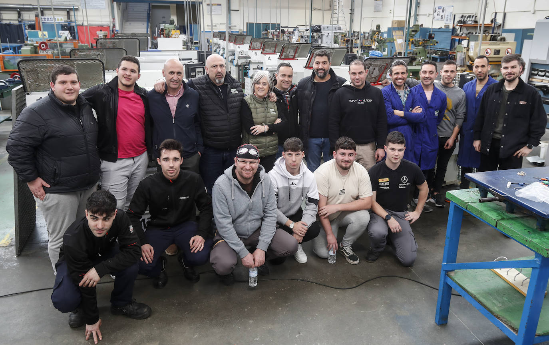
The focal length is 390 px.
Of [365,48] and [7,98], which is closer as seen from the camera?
[7,98]

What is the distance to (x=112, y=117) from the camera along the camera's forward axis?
9.20ft

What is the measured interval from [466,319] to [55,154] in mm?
2827

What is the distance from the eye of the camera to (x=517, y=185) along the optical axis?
7.05 ft

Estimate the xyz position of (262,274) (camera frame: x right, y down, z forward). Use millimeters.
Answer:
(-91, 786, 3012)

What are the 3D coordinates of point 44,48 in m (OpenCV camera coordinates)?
(-5.38, -2.90, 9.16)

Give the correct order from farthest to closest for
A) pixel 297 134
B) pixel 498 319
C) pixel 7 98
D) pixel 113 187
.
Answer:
pixel 7 98 → pixel 297 134 → pixel 113 187 → pixel 498 319

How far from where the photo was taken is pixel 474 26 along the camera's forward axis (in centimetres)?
1325

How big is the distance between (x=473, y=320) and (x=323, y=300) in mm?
963

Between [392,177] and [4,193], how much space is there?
4.26 m

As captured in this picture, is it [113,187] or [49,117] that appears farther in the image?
[113,187]

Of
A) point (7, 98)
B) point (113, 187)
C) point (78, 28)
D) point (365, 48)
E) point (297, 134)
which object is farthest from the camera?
point (78, 28)

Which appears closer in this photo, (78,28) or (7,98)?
(7,98)

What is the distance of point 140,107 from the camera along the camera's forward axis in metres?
2.97

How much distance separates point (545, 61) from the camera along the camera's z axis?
6578 millimetres

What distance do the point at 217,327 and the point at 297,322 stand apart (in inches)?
19.8

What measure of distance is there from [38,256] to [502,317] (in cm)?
331

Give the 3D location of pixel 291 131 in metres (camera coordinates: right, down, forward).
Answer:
(0.16, -0.38, 3.68)

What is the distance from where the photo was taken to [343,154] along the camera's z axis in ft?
10.1

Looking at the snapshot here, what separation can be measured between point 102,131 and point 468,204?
2437 millimetres

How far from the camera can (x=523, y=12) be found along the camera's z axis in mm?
12852

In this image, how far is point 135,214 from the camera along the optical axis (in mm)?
2740

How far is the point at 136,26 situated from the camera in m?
22.3
